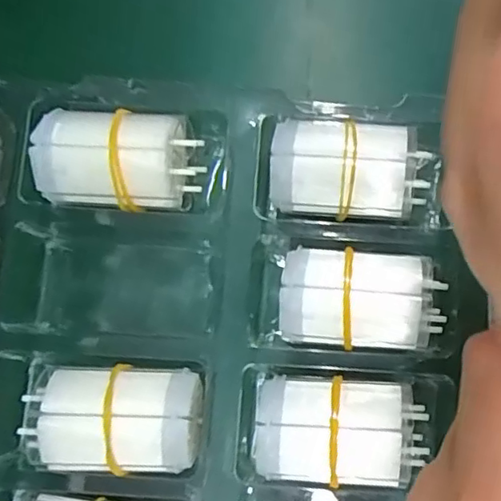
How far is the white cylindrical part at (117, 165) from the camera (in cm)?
25.5
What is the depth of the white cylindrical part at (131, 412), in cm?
23.8
